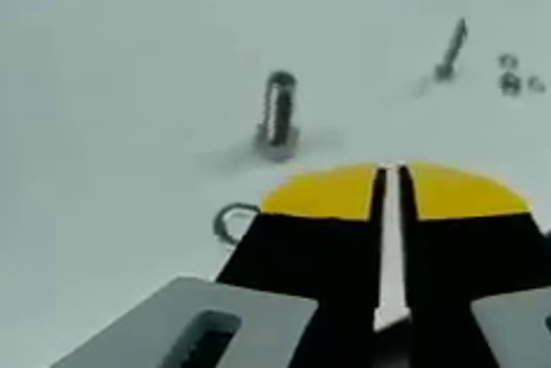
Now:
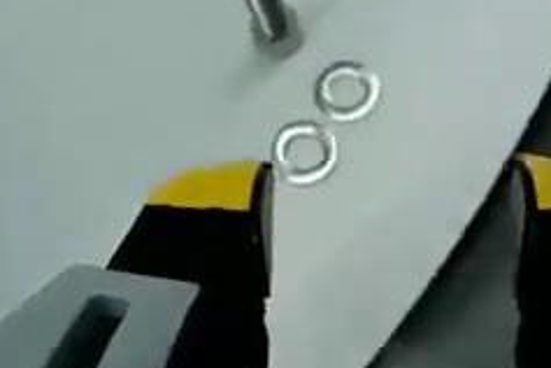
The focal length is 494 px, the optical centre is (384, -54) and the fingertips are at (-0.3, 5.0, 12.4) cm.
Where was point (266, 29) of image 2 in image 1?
[270, 130]
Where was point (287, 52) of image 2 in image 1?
[277, 158]
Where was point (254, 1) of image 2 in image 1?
[273, 102]
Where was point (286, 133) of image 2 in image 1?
[234, 210]
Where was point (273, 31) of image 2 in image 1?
[275, 135]
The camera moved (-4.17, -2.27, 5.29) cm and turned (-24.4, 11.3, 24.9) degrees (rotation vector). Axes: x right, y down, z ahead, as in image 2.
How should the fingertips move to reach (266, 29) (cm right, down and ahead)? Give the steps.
Same point in image 1: (270, 130)
Lens distortion: too large to triangulate
Depth ≈ 27.2 cm
Right of the camera ≈ -6.7 cm
Down from the camera ≈ 4.7 cm
Offset = (right, down, depth) - fingertips = (-6.7, 4.7, 27.2) - (-0.3, 5.0, 12.4) = (-6.4, -0.3, 14.8) cm
Is that point where the fingertips would close? no
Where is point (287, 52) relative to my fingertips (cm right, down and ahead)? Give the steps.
Same point in image 1: (277, 158)
Lens distortion: too large to triangulate
Depth ≈ 29.0 cm
Right of the camera ≈ -5.9 cm
Down from the camera ≈ 6.4 cm
Offset = (right, down, depth) - fingertips = (-5.9, 6.4, 29.0) - (-0.3, 5.0, 12.4) = (-5.6, 1.4, 16.6) cm
Is that point where the fingertips would close? no
